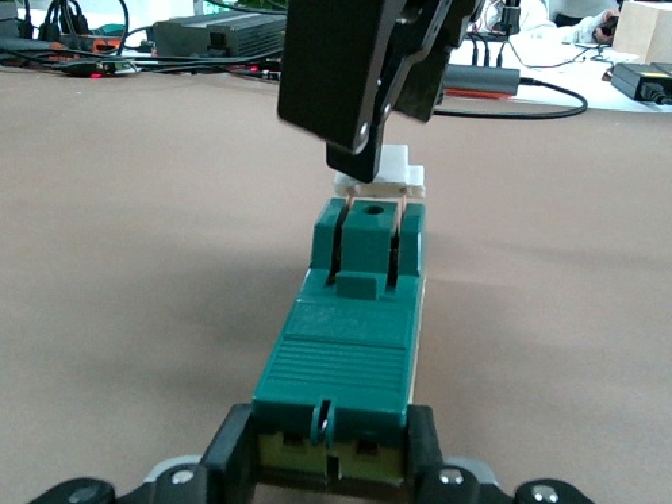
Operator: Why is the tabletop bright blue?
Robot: The tabletop isn't blue; it's a brownish tan.
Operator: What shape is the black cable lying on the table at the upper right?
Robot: It bends round in a curved loop.
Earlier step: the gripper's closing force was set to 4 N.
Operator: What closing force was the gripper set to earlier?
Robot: The closing force was set to 4 N.
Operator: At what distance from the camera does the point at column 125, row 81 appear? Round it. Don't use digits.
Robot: Sixty-four centimetres
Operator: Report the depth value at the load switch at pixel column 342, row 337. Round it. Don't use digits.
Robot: Sixteen centimetres
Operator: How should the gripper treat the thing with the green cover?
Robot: Hold it firmly without crushing the cover.
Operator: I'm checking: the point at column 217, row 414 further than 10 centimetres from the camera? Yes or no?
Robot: Yes
